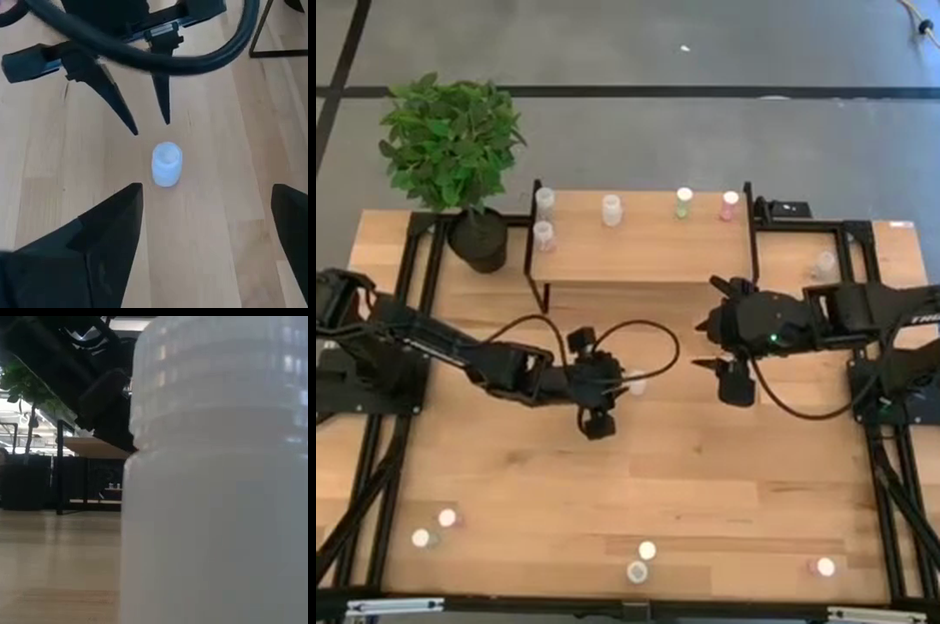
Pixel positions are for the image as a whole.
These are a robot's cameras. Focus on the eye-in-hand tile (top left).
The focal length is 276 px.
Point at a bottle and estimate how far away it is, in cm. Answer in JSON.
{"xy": [168, 164], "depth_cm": 28.4}
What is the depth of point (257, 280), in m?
0.30
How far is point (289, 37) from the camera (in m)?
0.46
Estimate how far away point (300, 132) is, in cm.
38.2
